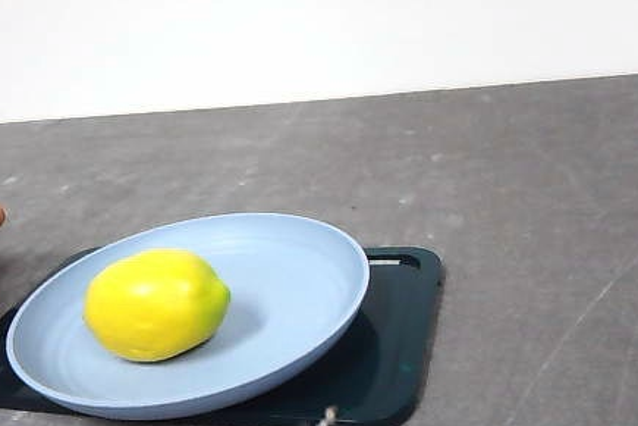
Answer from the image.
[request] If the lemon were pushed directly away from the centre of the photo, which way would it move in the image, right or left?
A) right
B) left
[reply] B) left
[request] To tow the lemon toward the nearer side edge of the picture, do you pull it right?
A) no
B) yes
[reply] A) no
